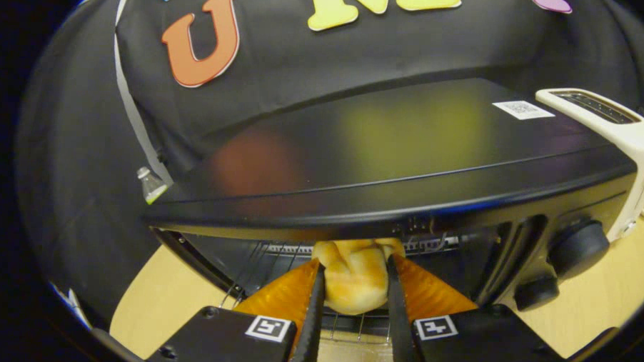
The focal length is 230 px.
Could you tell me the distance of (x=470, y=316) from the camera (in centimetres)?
5.6

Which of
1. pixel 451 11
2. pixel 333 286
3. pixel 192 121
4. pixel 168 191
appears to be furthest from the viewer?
pixel 192 121

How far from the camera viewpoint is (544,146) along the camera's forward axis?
6.6 cm

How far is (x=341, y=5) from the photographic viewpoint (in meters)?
0.356

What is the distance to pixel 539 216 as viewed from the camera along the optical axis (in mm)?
61

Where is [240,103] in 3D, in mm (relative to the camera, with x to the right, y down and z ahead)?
(-203, -210, 517)

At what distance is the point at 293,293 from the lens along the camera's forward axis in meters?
0.103

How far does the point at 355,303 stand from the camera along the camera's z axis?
0.114 metres

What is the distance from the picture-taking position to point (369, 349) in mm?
170

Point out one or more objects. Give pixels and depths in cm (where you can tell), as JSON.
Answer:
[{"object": "white slot toaster", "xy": [615, 122]}, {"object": "golden bread roll", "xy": [354, 279], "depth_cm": 11.9}, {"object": "wire rack", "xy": [350, 322]}, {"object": "wooden table", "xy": [615, 293]}, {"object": "black toaster oven", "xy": [393, 151], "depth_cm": 10.8}, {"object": "small clear bottle", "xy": [149, 185]}]

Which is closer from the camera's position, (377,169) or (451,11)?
(377,169)

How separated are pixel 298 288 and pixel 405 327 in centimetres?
6.0

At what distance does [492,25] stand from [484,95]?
1.287ft

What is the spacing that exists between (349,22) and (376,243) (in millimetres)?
479

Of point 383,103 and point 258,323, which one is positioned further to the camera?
point 383,103

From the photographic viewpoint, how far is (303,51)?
0.426m

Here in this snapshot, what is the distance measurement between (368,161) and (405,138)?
29mm

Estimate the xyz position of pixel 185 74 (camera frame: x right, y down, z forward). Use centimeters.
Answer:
(-40.6, -33.7, 51.9)
